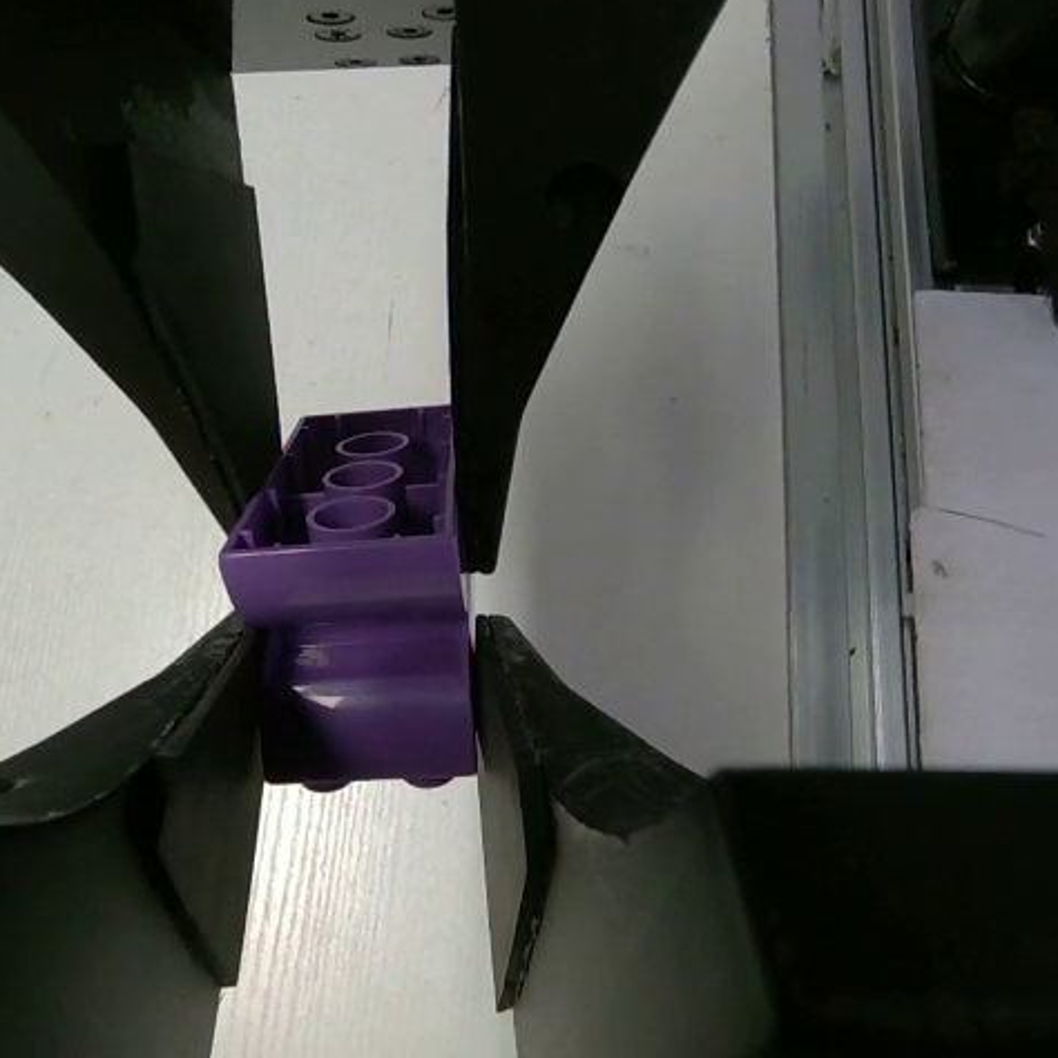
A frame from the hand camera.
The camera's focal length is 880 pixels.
Would a 7.3 centimetres slot accommodate the purple lego at (342,556) widthwise?
Options: Yes | No
=> Yes
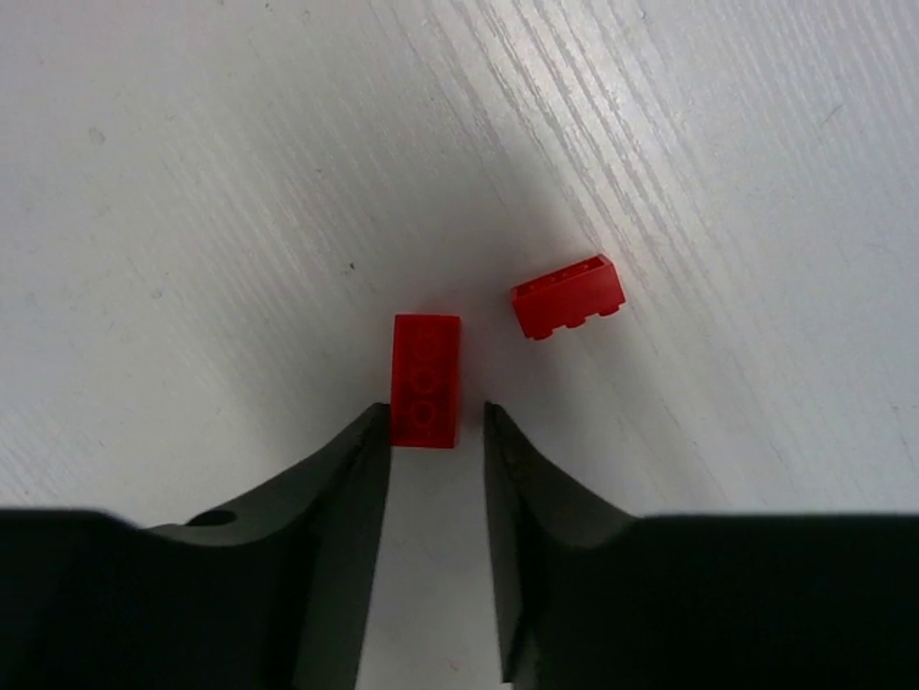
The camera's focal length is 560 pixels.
Would a 3 centimetres slot accommodate the tiny red plastic brick at (425,338) widthwise?
Options: No | Yes
=> Yes
